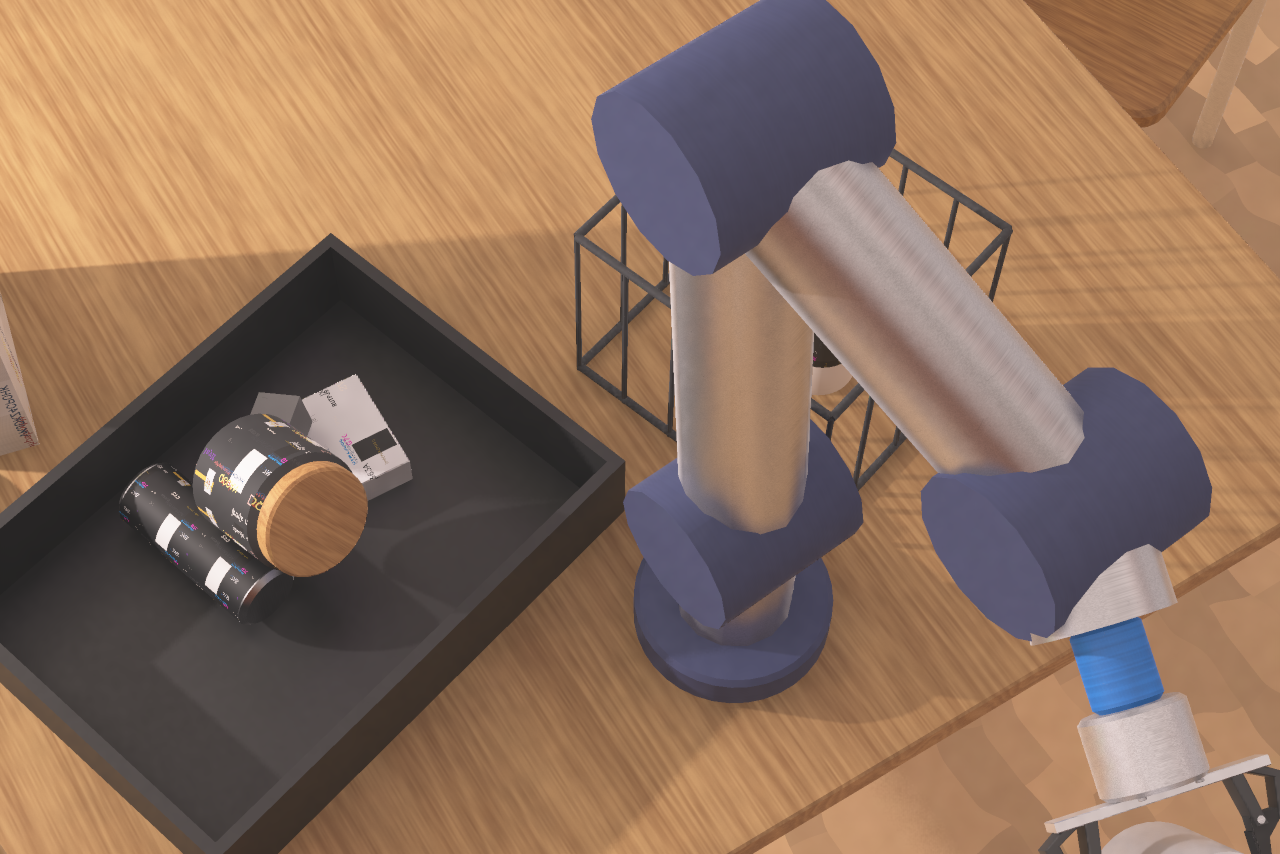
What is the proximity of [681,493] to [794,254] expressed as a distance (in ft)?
1.010

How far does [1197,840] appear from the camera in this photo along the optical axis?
46.79 inches

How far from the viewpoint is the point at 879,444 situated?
1669mm

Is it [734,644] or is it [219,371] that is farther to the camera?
[219,371]

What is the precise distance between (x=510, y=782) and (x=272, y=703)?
0.179m

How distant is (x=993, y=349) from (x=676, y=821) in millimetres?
500

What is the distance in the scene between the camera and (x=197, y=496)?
5.012 ft

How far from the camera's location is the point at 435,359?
5.482 feet

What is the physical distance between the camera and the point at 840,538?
145.0 centimetres

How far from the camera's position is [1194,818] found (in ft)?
8.162

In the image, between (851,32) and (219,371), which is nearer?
(851,32)

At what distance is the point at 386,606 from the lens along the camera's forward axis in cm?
159.1

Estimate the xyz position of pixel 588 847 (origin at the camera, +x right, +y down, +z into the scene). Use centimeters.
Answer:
(-3.5, 28.8, 150.4)

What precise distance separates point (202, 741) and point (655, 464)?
0.391 metres

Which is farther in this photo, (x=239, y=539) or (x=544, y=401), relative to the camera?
(x=544, y=401)

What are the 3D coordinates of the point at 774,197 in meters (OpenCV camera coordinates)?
(0.068, -0.116, 1.110)

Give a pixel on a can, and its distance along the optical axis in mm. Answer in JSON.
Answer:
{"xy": [200, 545], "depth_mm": 1557}

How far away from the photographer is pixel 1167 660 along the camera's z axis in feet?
8.488
